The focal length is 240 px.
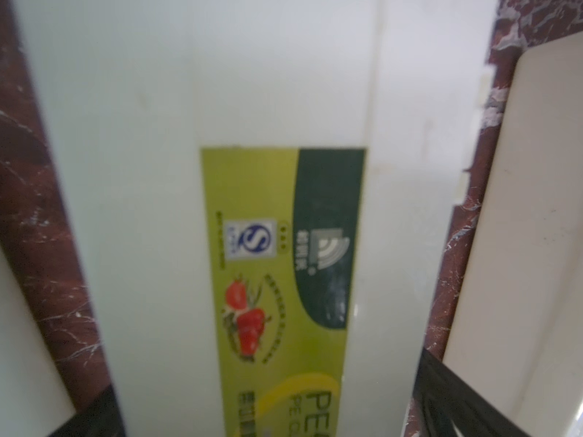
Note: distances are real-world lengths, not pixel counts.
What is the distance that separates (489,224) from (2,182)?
26.4 cm

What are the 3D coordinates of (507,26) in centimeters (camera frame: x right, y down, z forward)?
(11.8, -9.8, 13.6)

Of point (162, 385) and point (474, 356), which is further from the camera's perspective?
point (474, 356)

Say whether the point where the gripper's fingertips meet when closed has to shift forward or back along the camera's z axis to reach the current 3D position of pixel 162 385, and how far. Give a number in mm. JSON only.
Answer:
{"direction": "back", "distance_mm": 42}

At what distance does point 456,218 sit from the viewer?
0.167 metres

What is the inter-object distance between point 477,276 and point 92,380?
25.4cm

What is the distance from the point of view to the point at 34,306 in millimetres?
130

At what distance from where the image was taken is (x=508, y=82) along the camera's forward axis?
146 mm

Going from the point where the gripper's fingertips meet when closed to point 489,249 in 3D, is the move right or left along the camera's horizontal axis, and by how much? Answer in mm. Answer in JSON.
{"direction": "right", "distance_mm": 125}

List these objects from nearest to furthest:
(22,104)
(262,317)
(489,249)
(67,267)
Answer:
(262,317)
(22,104)
(67,267)
(489,249)

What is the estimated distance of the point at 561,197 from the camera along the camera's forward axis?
0.378 ft

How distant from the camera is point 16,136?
107 mm

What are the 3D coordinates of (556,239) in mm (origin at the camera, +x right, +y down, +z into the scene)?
(123, 9, 117)

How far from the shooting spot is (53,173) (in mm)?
114

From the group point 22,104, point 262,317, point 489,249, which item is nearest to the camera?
point 262,317

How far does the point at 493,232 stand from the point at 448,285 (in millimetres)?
49

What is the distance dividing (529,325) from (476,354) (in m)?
0.048

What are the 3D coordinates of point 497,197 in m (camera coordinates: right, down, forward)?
(0.124, -0.012, 0.151)

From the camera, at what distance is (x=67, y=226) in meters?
0.122

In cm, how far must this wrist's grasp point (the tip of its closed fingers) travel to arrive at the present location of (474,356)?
14.7

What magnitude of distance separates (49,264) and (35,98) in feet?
0.252

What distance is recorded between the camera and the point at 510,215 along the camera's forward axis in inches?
5.59

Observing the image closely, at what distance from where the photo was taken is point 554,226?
0.118 m

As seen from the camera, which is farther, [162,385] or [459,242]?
[459,242]

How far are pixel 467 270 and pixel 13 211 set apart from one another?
0.267 meters

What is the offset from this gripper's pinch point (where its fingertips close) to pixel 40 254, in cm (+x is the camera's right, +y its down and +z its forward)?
(-12.8, -3.3, 2.8)

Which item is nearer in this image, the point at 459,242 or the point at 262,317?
the point at 262,317
